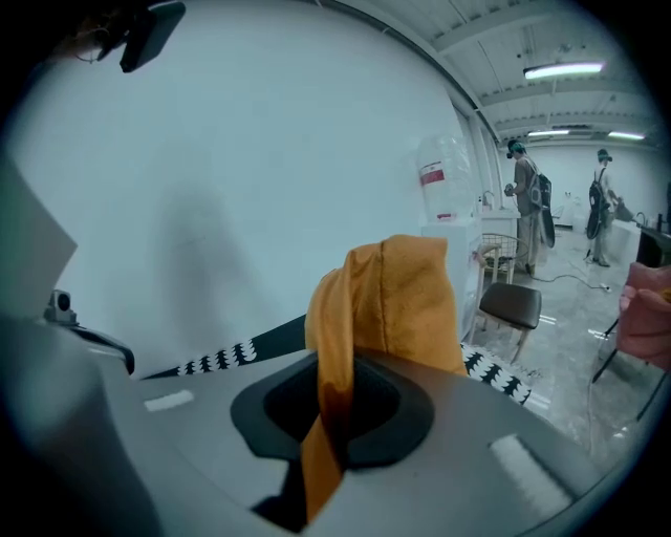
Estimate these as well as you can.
The spot at pixel (275, 319) lies at roughly 539 mm from the camera.
Relative to the camera, the spot at pixel (275, 340) sits at a depth of 505 mm.
The distance between the lens and the spot at pixel (424, 172) is 749 mm.
The range from the camera to the spot at pixel (304, 162) is 509 mm.
Seen from the camera, the spot at pixel (413, 130) lies at a depth of 770 mm.
